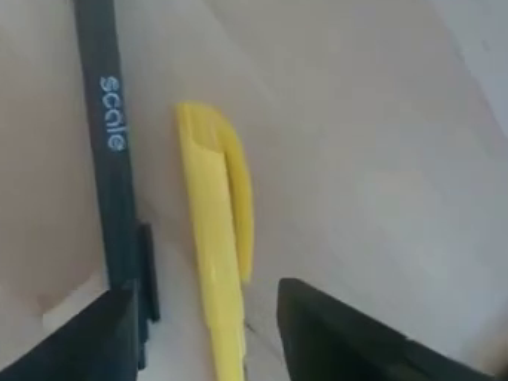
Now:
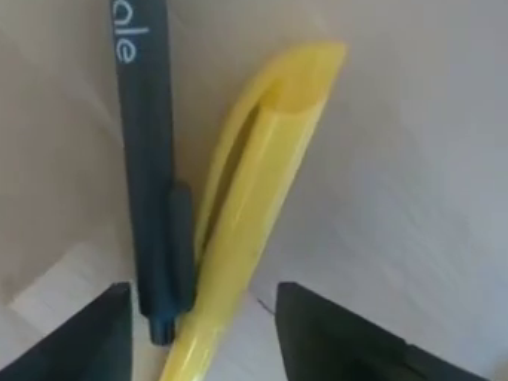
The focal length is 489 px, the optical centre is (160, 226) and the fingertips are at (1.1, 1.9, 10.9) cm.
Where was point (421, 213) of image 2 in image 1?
[357, 243]
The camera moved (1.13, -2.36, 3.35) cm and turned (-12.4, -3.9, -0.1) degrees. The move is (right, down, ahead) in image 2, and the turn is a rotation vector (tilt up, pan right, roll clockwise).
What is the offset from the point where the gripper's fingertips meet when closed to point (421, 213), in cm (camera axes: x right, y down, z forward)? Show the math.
Match in image 1: (357, 243)
Lens distortion: small
Corrected for the turn = (357, 243) rotated by (12.4, 3.9, 0.1) degrees = (401, 135)
Shift in y = 135 - 213 = -78 px
Pixels from centre = 135 - 226 = -91 px
Depth = (focal length * move down - pixels from centre * move ahead) / shift = (489 * (-2.36) - (-91) * 3.35) / (-78) = (-1154.04 - (-304.85)) / (-78) = -849.19 / (-78) = 10.9 cm
Right of the camera = (x - centre x) * depth / focal length = (421 - 160) * 10.9 / 489 = 5.8 cm
Down from the camera = (y - centre y) * depth / focal length = (213 - 226) * 10.9 / 489 = -0.3 cm
From the fingertips = (right, down, depth) - fingertips = (5.8, -0.3, 10.9) - (1.1, 1.9, 10.9) = (4.7, -2.2, 0.0) cm
Between the fingers? no
